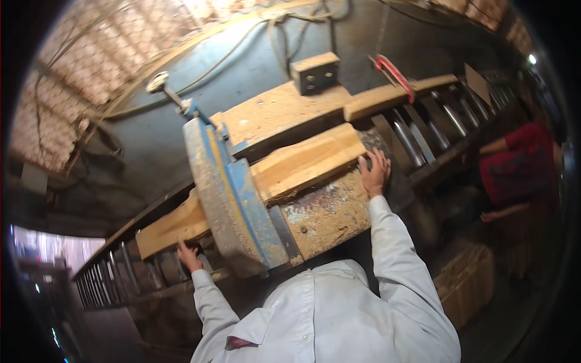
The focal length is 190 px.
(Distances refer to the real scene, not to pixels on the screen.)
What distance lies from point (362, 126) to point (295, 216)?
1.441 feet

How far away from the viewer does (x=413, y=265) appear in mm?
314

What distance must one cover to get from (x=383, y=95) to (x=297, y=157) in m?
0.412

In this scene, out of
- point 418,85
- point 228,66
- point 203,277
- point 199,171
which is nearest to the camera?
point 199,171

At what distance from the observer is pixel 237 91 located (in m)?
0.926

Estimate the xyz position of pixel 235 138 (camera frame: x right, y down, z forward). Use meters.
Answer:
(-0.214, -0.186, 0.705)

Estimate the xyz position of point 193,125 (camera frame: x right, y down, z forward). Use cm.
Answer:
(-27.2, -17.1, 46.0)

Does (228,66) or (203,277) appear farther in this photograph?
(228,66)

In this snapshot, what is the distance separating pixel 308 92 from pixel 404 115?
0.468 meters

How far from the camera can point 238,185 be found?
0.592m

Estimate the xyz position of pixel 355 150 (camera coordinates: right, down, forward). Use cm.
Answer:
(22.5, -12.0, 60.1)

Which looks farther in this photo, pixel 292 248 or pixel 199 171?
pixel 292 248

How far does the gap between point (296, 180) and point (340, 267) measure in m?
0.327

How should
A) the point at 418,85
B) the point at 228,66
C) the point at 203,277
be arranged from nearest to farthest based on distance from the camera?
the point at 203,277
the point at 418,85
the point at 228,66

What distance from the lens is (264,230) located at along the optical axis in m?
0.566

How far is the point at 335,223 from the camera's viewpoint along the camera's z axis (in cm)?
60.5

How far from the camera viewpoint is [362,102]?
0.576 m

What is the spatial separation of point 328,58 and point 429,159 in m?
0.578

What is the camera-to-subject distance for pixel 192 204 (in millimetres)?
615

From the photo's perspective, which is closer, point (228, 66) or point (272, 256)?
point (272, 256)

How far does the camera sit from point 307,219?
61.8cm

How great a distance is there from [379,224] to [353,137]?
1.015 feet

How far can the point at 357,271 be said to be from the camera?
55.2 cm
